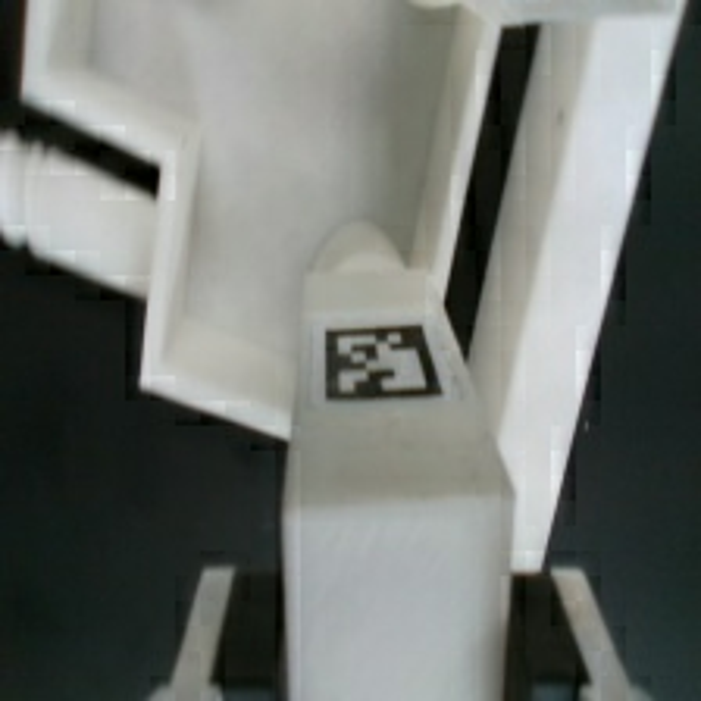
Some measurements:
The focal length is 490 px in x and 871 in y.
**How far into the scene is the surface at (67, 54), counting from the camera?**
12.2cm.

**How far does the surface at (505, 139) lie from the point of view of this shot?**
15.0cm.

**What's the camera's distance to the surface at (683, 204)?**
15.9cm.

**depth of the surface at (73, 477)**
15.5cm.

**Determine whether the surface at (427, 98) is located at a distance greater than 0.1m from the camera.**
Yes.

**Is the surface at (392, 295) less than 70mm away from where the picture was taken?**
No.

